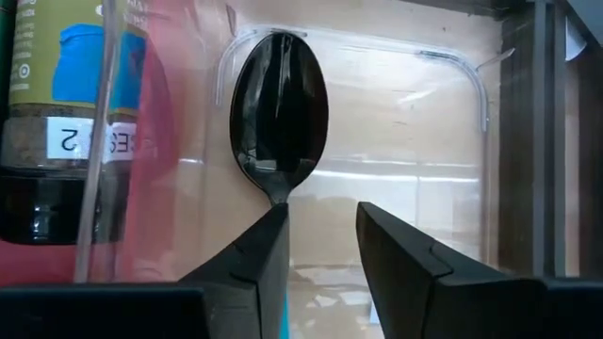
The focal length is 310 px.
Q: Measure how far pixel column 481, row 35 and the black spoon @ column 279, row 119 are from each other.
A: 132 millimetres
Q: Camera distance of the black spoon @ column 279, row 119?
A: 134 millimetres
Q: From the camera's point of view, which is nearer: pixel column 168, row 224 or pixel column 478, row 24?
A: pixel column 168, row 224
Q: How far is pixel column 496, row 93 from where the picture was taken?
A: 174 millimetres
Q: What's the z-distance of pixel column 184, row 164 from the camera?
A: 139 millimetres
